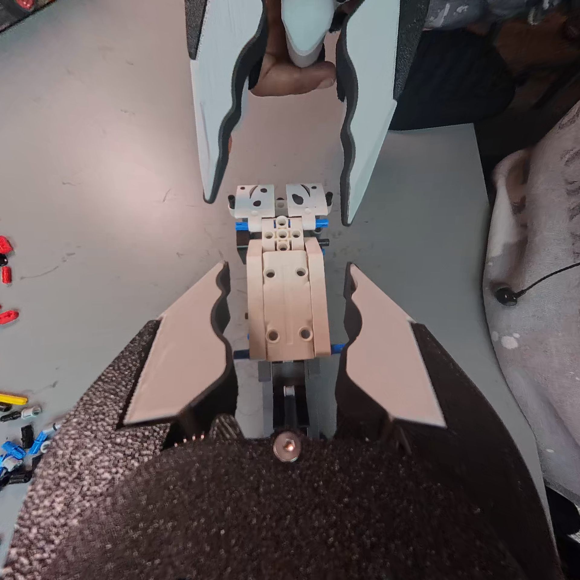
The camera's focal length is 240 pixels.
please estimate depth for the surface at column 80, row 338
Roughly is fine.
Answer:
It's roughly 20 centimetres from the lens.
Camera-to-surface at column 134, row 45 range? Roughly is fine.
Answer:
30 centimetres from the camera.
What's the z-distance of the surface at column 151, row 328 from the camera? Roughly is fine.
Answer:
Roughly 9 centimetres.
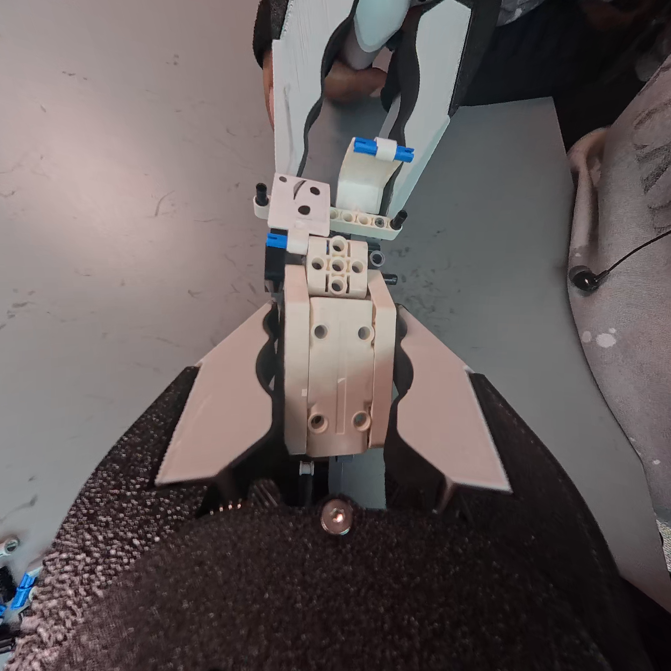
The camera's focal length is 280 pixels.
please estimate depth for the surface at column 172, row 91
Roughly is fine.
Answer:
It's roughly 21 centimetres from the lens.
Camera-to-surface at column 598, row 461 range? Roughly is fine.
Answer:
19 centimetres from the camera.
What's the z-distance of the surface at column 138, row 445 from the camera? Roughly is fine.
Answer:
Roughly 7 centimetres.
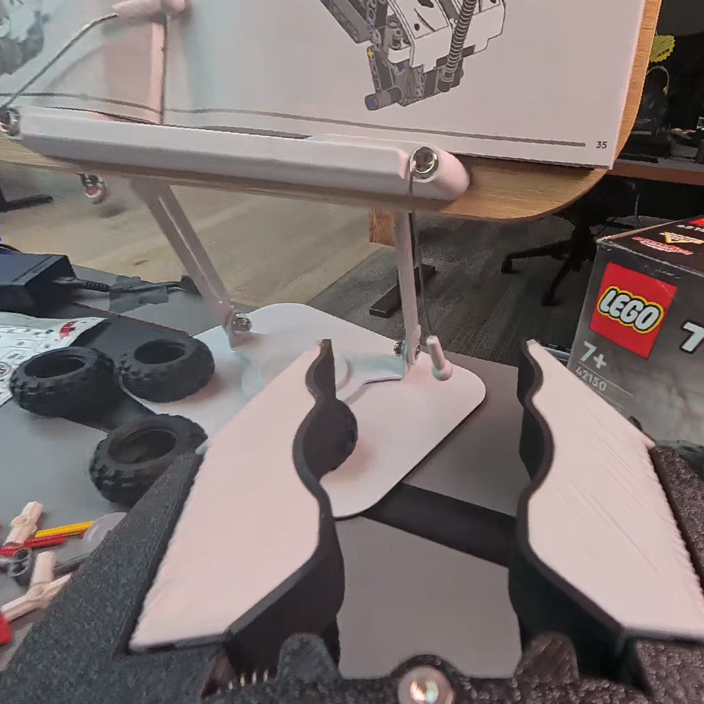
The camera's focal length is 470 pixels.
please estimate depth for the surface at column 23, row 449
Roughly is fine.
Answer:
It's roughly 31 centimetres from the lens.
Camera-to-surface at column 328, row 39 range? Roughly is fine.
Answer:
20 centimetres from the camera.
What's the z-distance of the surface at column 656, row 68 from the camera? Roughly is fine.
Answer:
Roughly 180 centimetres.
